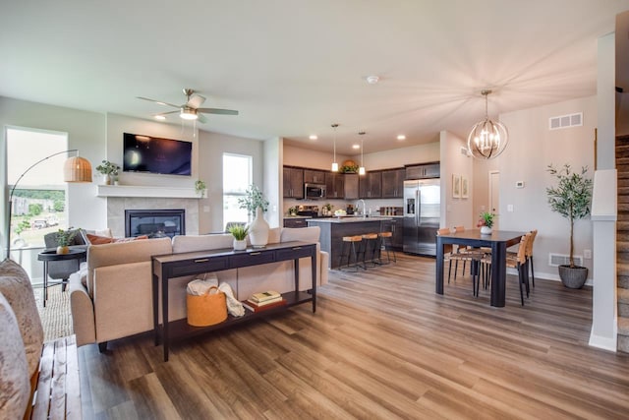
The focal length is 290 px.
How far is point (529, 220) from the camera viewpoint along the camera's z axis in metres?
5.07

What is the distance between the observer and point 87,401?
1.86 m

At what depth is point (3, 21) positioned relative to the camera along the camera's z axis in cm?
262

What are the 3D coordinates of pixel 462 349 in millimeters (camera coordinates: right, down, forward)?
(1279, 1207, 2518)

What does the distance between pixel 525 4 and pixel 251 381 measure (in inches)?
145

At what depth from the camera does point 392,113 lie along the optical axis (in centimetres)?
532

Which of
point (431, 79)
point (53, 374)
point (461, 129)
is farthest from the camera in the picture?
point (461, 129)

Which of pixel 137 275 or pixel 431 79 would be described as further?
pixel 431 79

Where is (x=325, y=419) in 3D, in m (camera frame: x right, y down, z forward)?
(0.07, 1.23, 1.71)

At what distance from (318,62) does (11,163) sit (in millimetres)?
5153

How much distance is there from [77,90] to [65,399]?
457 cm

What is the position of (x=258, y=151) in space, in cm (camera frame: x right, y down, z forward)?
(-146, -152, 764)

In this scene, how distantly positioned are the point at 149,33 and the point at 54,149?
12.1 ft

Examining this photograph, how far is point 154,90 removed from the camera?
422 cm

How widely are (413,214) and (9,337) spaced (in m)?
7.35

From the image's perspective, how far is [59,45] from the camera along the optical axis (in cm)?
303

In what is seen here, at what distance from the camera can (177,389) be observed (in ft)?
6.57

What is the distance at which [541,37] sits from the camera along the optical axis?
287cm

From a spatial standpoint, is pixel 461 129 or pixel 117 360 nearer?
pixel 117 360

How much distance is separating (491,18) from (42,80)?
537 cm

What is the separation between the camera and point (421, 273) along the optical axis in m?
5.28

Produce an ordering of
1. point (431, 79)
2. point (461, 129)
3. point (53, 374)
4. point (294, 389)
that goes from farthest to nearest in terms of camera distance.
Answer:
point (461, 129) > point (431, 79) > point (294, 389) > point (53, 374)

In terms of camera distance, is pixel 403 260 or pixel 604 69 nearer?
pixel 604 69
